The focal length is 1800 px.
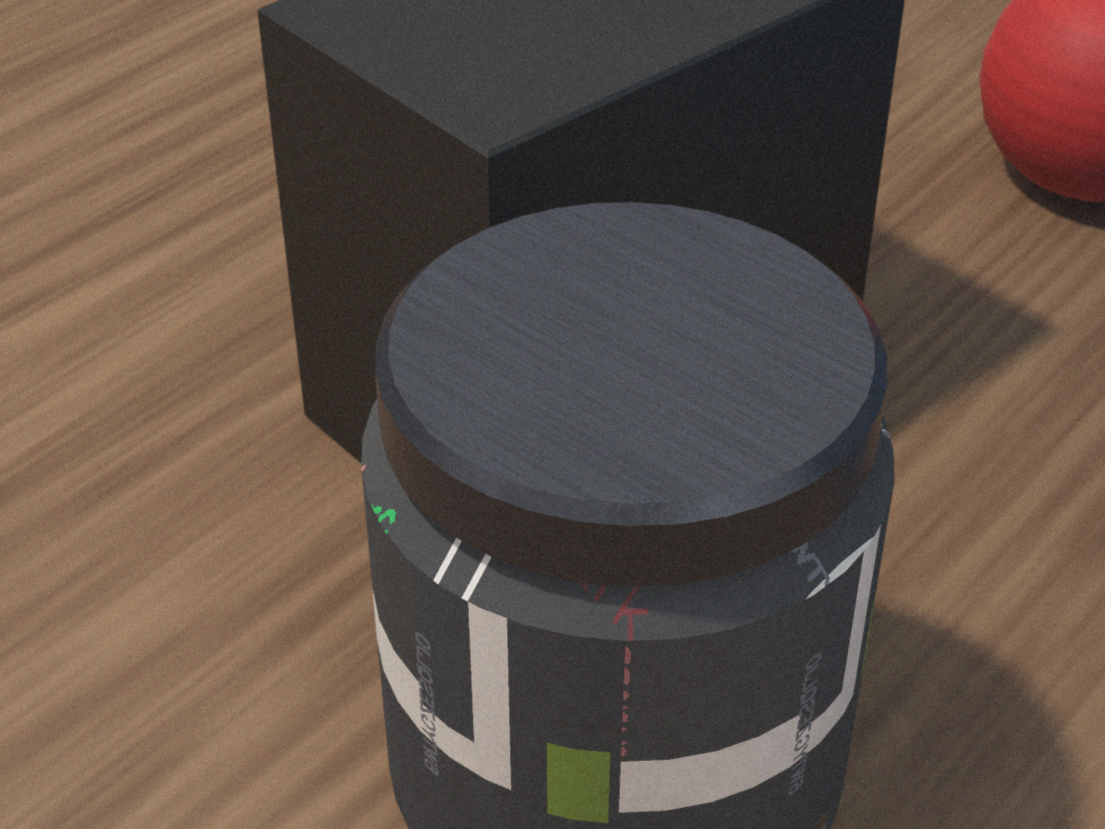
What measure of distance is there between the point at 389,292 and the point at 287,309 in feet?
0.297

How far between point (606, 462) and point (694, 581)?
0.020 meters

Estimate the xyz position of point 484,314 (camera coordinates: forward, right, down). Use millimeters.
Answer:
(259, -10, -14)

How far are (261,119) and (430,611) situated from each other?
26.1 cm

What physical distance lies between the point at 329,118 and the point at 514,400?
0.100 metres

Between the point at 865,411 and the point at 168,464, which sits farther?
the point at 168,464

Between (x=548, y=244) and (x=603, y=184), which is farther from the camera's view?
(x=603, y=184)

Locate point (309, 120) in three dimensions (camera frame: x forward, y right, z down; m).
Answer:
(0.328, -0.044, -0.054)

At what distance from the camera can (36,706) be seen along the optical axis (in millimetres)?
327

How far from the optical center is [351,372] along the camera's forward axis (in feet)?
1.184

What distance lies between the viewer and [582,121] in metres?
0.299

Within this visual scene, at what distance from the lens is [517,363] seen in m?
0.250

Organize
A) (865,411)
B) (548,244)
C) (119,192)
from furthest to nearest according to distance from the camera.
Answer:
(119,192) → (548,244) → (865,411)

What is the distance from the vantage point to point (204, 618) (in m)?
0.343

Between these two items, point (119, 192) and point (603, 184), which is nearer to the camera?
point (603, 184)

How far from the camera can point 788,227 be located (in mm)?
356

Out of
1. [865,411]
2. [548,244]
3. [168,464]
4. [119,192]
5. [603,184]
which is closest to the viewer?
[865,411]

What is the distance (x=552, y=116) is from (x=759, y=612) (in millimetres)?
98

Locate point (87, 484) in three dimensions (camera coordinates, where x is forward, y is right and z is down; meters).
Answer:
(0.372, -0.096, 0.014)

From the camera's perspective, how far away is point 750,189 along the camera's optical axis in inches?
13.42

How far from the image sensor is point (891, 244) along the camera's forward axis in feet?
1.436

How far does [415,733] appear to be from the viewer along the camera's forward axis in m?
0.276

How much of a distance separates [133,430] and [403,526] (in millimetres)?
151
